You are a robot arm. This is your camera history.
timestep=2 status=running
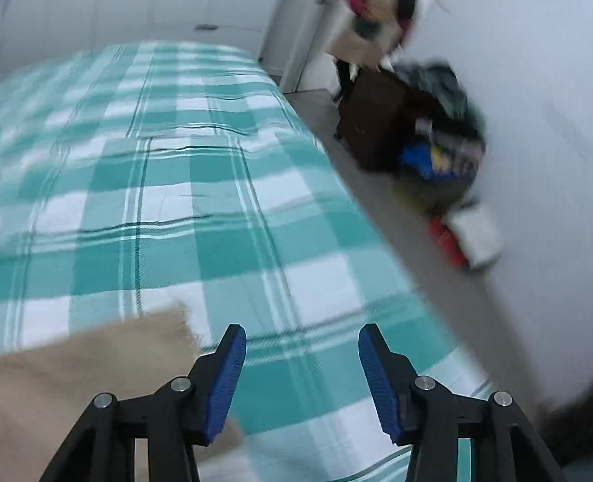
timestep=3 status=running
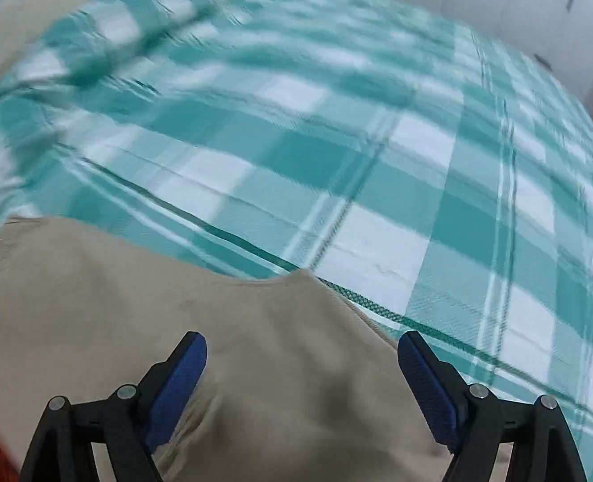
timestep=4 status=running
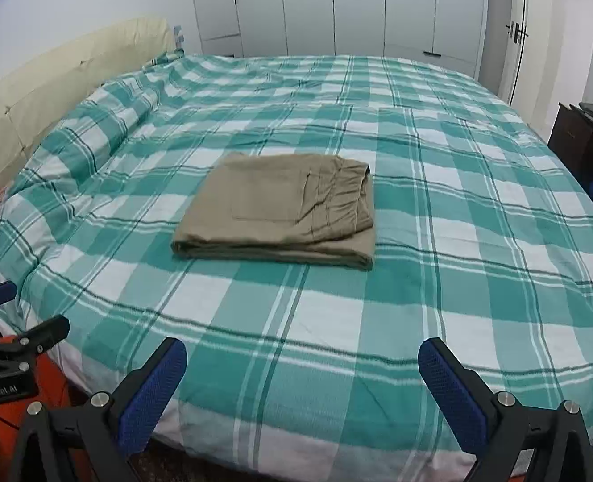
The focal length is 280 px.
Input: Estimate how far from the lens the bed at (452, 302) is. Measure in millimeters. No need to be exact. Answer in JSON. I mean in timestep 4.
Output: {"estimate_mm": 294}
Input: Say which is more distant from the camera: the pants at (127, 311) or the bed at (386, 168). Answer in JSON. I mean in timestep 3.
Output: {"estimate": "bed"}
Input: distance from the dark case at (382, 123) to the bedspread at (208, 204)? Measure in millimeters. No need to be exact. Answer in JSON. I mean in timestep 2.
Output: {"estimate_mm": 1228}
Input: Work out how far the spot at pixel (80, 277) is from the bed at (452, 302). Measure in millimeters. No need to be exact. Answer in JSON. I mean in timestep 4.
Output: {"estimate_mm": 569}
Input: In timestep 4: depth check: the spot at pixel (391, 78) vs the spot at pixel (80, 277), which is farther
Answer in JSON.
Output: {"estimate": "spot at pixel (391, 78)"}
